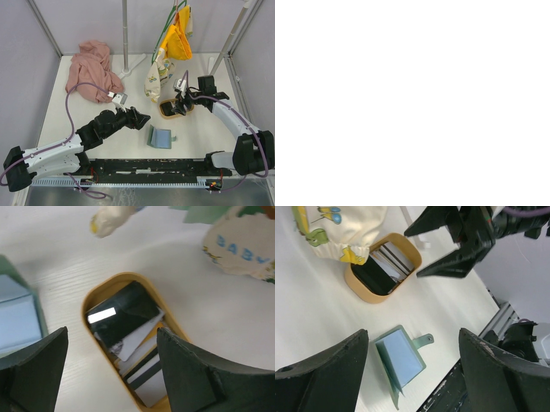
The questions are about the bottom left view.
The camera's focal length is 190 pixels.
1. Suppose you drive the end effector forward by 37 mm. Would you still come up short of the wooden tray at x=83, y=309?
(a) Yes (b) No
a
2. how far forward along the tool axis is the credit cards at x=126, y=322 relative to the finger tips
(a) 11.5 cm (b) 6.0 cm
b
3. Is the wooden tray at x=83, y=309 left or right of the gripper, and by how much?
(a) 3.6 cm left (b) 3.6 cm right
a
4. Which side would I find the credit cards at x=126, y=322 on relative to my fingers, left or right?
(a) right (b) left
a
